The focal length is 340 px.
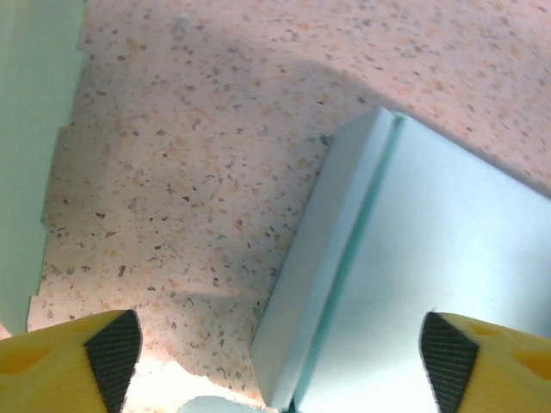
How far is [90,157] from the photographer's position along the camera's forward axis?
120 millimetres

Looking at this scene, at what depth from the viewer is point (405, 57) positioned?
15.7 centimetres

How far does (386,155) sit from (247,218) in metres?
0.059

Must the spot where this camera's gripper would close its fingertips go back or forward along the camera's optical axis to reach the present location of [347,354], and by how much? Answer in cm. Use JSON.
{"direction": "forward", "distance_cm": 1.9}

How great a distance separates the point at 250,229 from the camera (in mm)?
138

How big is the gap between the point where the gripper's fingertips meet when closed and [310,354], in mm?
23

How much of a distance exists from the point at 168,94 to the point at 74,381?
9.9 centimetres

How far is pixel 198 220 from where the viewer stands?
0.132 metres

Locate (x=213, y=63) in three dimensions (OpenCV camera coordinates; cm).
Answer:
(-2.5, -5.6, 13.1)

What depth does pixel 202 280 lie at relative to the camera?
0.436ft

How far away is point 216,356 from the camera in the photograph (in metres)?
0.135

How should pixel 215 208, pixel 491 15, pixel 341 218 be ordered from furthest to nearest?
pixel 491 15 → pixel 215 208 → pixel 341 218

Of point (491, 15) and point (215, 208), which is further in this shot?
point (491, 15)

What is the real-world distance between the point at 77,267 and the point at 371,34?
0.156m

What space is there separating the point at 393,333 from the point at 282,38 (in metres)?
0.123

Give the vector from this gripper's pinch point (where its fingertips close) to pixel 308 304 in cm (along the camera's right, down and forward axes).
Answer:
(0.9, -0.3, 1.5)

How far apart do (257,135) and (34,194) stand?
8.0 cm

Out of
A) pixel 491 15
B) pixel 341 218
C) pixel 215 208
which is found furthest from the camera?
pixel 491 15

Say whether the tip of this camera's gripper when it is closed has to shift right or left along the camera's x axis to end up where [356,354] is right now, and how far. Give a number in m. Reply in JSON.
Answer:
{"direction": "right", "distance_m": 0.026}

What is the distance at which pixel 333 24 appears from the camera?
14.6 cm

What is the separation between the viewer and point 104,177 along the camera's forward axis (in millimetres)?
122

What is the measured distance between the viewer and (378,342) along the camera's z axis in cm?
11.5

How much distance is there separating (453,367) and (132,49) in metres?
0.142

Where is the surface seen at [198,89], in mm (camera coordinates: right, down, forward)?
(-30, -46, 130)

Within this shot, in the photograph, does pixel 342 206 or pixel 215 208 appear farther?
pixel 215 208

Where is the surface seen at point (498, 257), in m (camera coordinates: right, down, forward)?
(0.085, 0.020, 0.127)

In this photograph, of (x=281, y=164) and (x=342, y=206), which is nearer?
(x=342, y=206)
